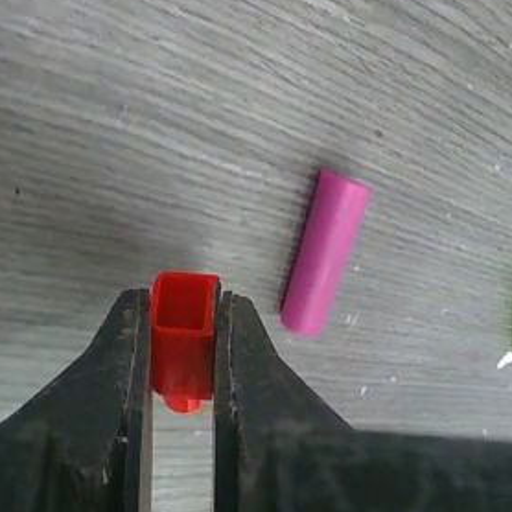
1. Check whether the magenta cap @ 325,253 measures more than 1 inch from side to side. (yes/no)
no
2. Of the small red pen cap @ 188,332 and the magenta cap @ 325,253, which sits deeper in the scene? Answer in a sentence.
That would be the magenta cap.
